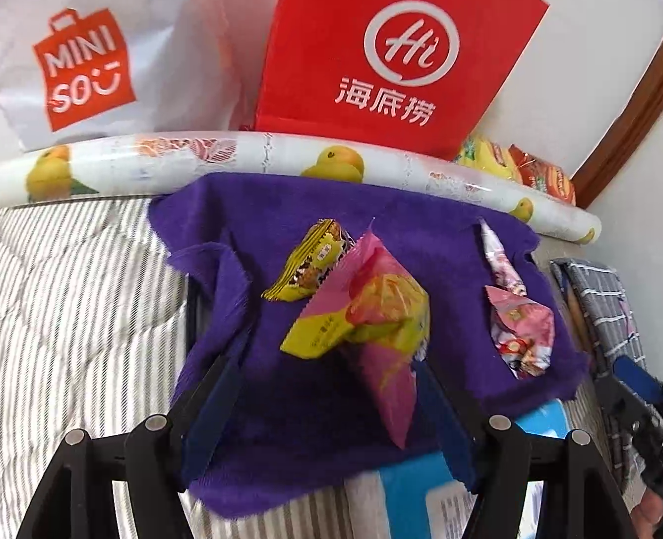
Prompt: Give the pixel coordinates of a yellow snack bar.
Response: (308, 260)

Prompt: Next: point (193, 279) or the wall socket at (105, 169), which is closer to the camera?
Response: No wall socket in view, so I can't say.

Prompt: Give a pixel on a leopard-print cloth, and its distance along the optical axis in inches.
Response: I can't answer that: there isn't a leopard-print cloth in the photo.

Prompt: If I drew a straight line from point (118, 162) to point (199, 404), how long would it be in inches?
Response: 8.0 in

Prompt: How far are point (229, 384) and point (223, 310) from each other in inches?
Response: That's roughly 3.1 in.

